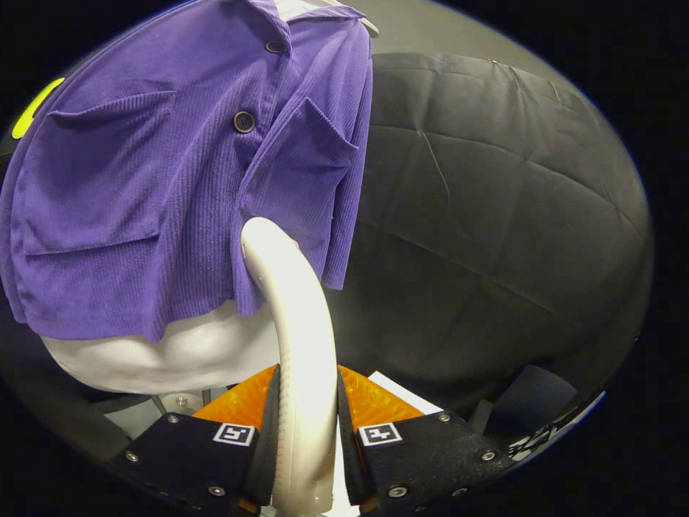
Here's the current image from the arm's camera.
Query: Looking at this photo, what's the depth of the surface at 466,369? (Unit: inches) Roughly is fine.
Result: About 21 inches.
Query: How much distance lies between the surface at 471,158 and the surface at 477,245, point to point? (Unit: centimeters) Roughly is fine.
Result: roughly 25 centimeters
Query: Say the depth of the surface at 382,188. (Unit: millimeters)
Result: Close to 632 millimeters.
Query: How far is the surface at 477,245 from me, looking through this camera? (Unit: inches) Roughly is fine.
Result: That's 20 inches.
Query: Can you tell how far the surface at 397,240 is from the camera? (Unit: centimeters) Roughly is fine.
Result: Its depth is about 63 centimeters.
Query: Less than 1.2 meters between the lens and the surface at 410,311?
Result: Yes.
